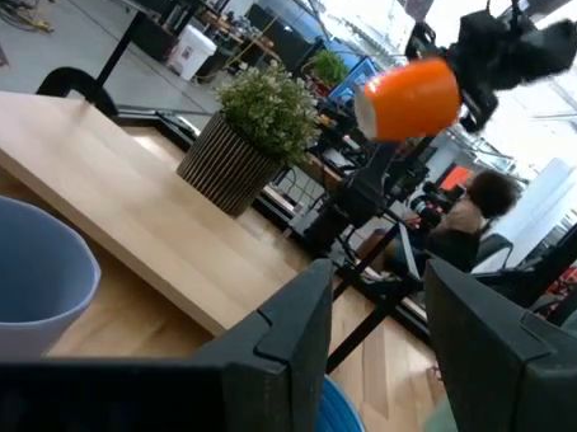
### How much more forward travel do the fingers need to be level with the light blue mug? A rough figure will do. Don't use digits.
Nine centimetres

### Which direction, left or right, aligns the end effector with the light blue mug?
Left

